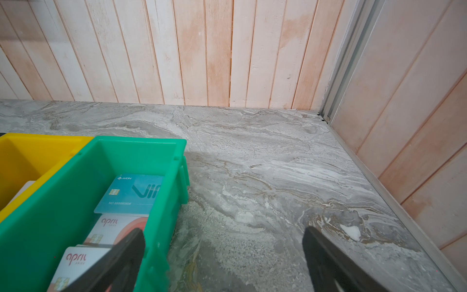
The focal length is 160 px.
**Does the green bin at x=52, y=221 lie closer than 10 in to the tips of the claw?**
yep

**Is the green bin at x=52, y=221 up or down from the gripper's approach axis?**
down

